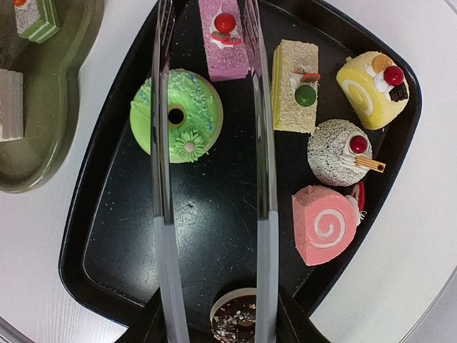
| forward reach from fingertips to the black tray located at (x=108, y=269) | 3 in. |
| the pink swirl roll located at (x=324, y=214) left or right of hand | Right. |
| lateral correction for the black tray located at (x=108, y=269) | Left. |
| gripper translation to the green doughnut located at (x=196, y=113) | 1 in left, 2 in up and 4 in forward. |
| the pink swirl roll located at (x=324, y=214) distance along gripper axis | 3 in. |
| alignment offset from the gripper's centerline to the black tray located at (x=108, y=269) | 4 in left and 4 in down. |
